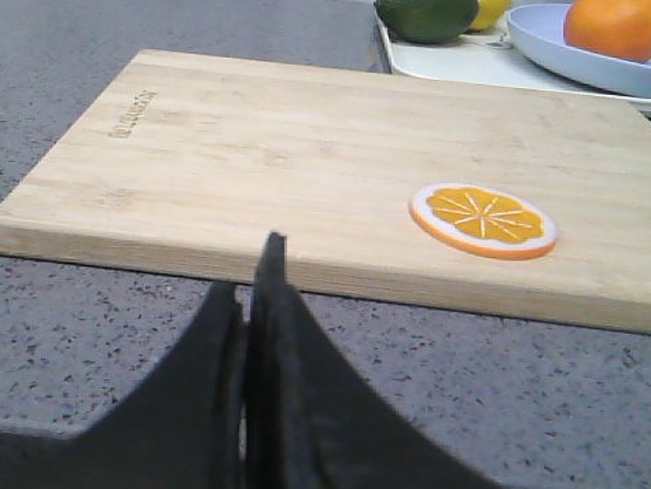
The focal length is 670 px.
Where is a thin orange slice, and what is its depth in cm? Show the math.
Pixel: (482, 221)
Opposite edges: (412, 197), (553, 244)
Apparent size = √((553 - 412)² + (244 - 197)²) = 149 px
Actual size ≈ 5.8 cm
Distance = focal length × actual size / apparent size = 670 × 5.8 / 149 = 26.1 cm
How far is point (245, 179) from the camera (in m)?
0.302
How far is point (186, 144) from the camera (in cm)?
32.9
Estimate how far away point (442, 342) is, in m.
0.236
